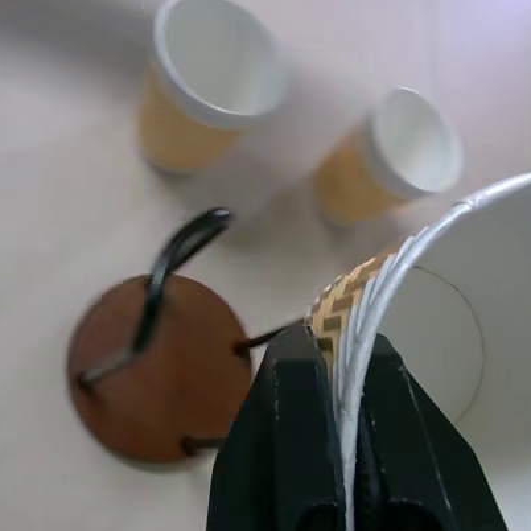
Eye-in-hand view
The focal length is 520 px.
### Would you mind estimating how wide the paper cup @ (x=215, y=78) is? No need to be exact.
About 7 centimetres.

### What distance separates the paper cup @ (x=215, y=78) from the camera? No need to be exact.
31 centimetres.

